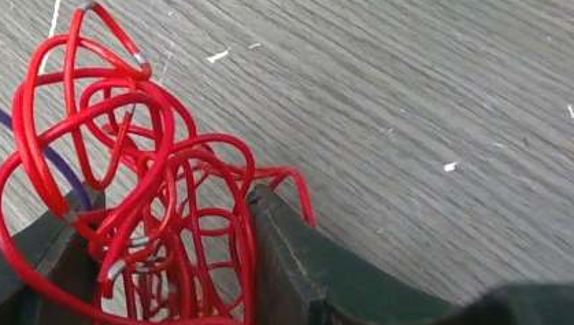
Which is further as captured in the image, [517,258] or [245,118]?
[245,118]

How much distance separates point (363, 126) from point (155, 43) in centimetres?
7.7

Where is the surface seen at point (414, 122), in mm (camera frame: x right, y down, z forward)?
(35, -12, 177)

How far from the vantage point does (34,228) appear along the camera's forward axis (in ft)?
0.34

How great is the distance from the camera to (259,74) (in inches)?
7.48

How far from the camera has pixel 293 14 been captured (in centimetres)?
19.3

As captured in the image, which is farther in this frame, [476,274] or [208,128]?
[208,128]

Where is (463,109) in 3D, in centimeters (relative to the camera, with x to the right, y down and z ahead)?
(4.8, -1.5, 17.5)

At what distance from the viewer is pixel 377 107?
0.18 meters

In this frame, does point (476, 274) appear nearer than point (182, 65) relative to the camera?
Yes

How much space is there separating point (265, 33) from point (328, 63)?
0.078 feet

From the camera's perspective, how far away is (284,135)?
0.18 m

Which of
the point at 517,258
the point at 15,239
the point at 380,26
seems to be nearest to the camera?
the point at 15,239

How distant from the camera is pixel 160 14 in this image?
0.20 meters

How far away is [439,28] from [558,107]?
0.04m

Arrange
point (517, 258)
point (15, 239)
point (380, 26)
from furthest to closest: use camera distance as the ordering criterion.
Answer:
point (380, 26) > point (517, 258) > point (15, 239)

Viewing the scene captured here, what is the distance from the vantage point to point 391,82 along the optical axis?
181 mm

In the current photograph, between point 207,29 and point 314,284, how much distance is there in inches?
5.21

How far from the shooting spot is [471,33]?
0.18 metres

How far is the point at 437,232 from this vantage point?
169 millimetres

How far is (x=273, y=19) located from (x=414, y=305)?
0.13m

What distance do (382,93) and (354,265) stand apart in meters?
0.09

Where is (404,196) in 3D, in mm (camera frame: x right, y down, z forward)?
(32, 9, 173)
